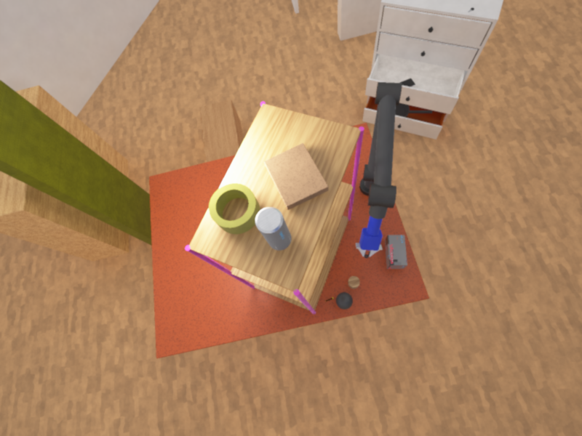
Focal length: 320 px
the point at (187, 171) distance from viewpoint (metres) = 1.59
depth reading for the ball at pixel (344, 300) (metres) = 1.22
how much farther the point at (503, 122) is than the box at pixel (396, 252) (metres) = 1.16
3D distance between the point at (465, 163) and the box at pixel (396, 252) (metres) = 1.49
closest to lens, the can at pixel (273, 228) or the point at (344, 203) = can at pixel (273, 228)
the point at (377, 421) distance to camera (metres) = 1.84
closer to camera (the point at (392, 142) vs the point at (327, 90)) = point at (392, 142)
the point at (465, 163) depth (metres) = 2.33
